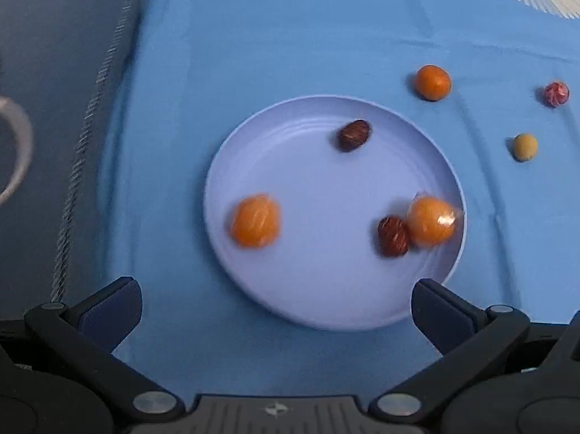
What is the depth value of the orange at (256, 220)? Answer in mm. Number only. 289
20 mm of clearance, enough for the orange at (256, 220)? no
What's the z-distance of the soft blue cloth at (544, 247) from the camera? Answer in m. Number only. 0.310
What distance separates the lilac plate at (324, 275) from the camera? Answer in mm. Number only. 296
